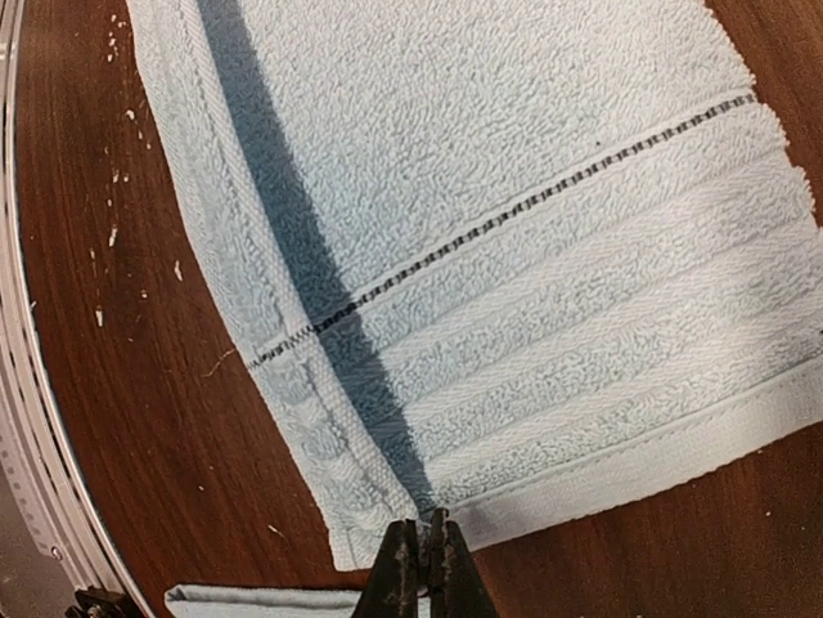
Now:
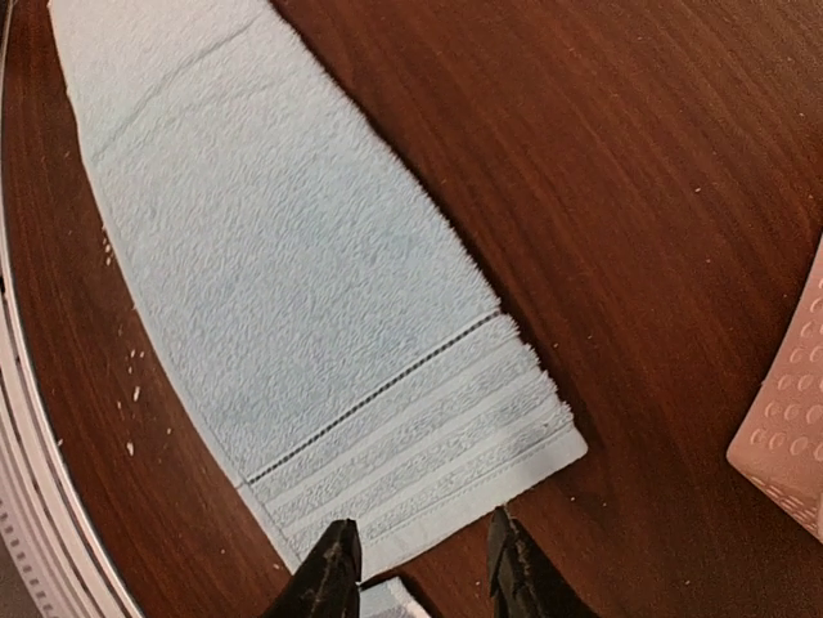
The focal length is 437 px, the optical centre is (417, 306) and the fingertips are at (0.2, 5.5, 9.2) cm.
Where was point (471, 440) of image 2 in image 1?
[681, 339]
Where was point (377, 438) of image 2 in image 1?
[494, 307]
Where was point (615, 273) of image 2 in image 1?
out of view
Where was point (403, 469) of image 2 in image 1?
[533, 378]
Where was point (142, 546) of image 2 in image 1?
[107, 454]
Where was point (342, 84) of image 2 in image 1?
out of view
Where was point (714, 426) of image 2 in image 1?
out of view
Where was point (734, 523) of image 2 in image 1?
out of view
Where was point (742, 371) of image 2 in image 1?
out of view
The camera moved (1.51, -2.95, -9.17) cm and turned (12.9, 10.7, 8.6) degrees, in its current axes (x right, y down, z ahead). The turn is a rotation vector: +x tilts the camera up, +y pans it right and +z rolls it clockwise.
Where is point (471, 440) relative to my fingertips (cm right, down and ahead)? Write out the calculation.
In image 1: (681, 339)
Lens distortion: too large to triangulate
Depth by eye: about 18.6 cm
Right of the camera: about 2.4 cm
Down from the camera: about 5.9 cm
From the fingertips = (right, down, depth) - fingertips = (2.4, 5.9, 18.6) - (0.2, 5.5, 9.2) = (2.2, 0.4, 9.4) cm
Would the fingertips close on that exact spot? no
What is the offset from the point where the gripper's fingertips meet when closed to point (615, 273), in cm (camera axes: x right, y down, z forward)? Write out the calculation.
In image 1: out of view, so can't triangulate
Depth by eye: about 18.9 cm
Right of the camera: about 9.2 cm
Down from the camera: about -1.5 cm
From the fingertips = (right, down, depth) - fingertips = (9.2, -1.5, 18.9) - (0.2, 5.5, 9.2) = (9.0, -7.0, 9.7) cm
Would the fingertips close on that exact spot? no
